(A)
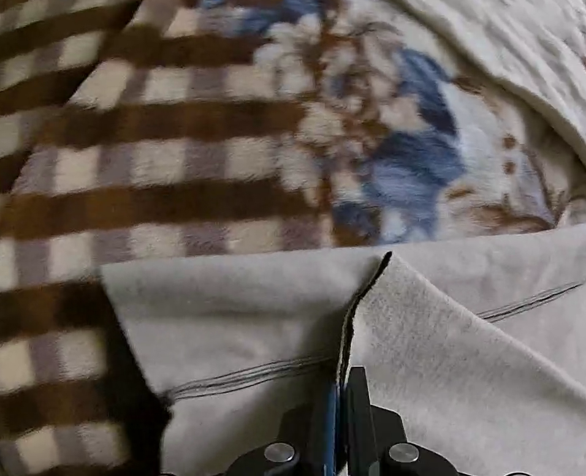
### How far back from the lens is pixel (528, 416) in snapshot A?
13.3 cm from the camera.

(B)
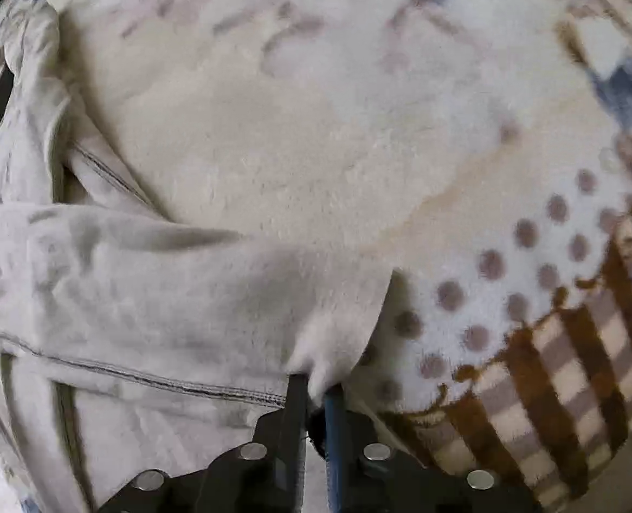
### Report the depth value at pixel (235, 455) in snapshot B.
7.2 cm, roughly.

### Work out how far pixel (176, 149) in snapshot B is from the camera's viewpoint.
Its depth is about 14.9 cm.

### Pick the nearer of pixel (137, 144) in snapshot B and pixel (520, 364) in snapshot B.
Pixel (520, 364) in snapshot B is in front.

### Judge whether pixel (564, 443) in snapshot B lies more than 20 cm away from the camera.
no

